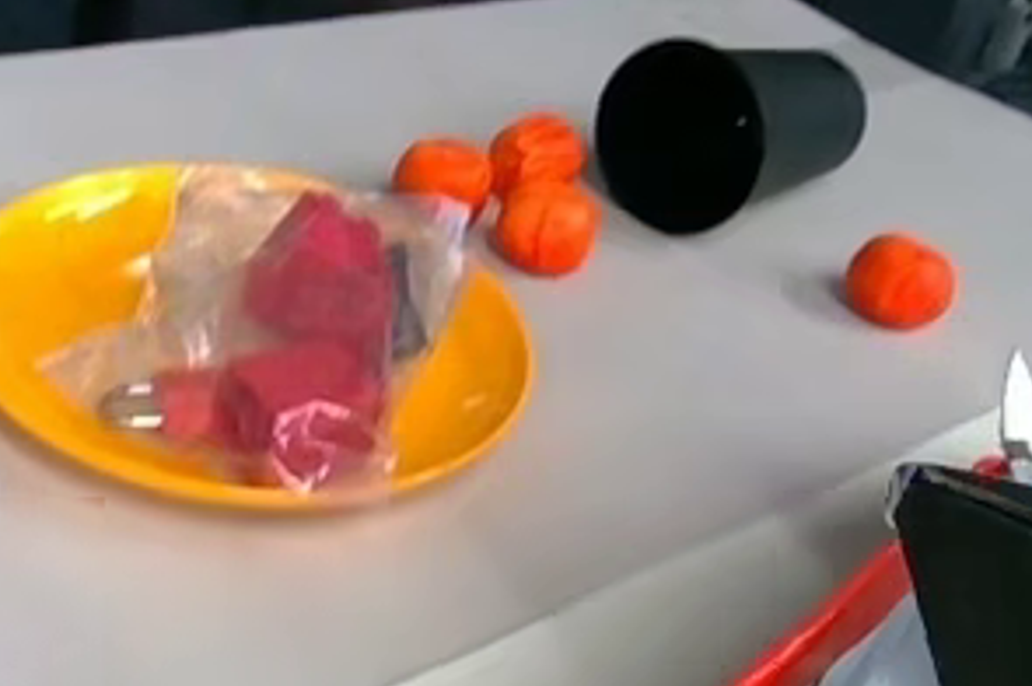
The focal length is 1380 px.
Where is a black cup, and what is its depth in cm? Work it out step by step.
Position in the image: (704, 127)
Opposite edges: (596, 136), (862, 136)
Span in the image = 862 − 596 = 266 px
True span ≈ 11.5 cm
Depth = focal length × true span / span in the image = 1380 × 11.5 / 266 = 59.7 cm
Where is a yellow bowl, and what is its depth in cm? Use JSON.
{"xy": [54, 267], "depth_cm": 47.4}
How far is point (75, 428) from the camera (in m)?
0.41
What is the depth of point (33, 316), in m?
0.45
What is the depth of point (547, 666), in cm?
37.8
